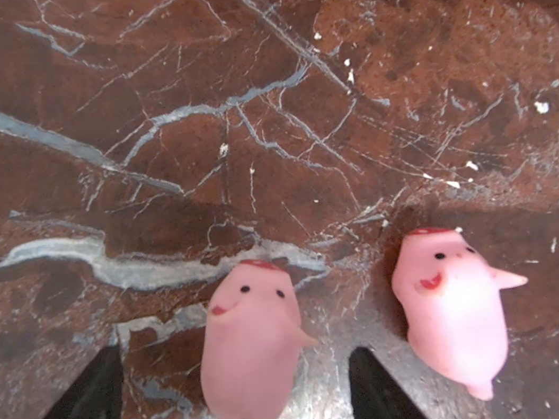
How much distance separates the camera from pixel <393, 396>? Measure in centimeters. Pixel <393, 396> has a depth from the camera of 8.2 centimeters.
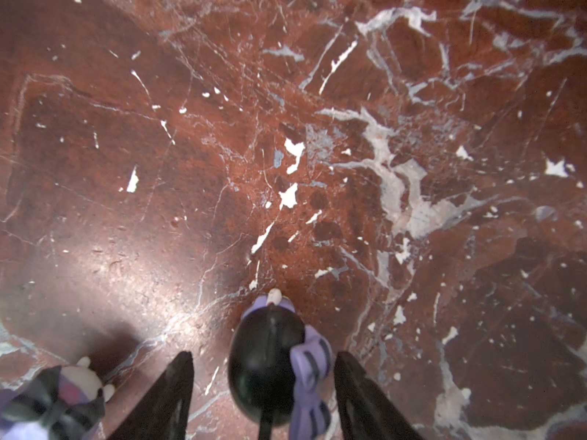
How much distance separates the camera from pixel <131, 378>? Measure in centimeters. Pixel <131, 378> has a depth from the camera of 12.0 centimeters.
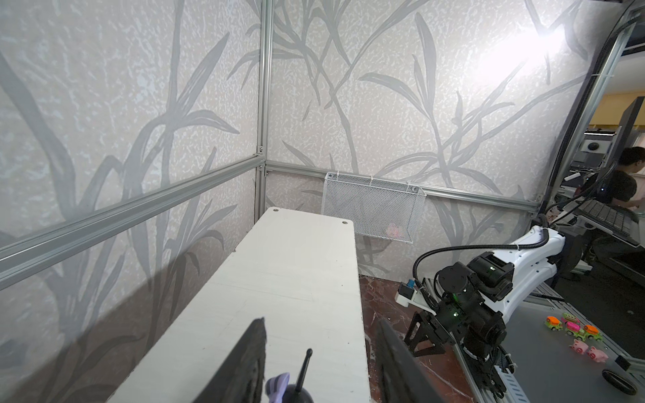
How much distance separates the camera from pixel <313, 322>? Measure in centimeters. Pixel <313, 322> has a depth from the camera of 25.4 centimeters.
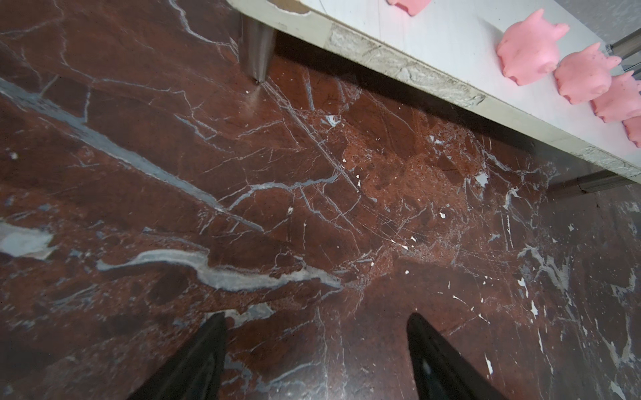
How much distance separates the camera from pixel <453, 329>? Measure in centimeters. Pixel <453, 329> has a depth from the camera of 17.2 centimeters.
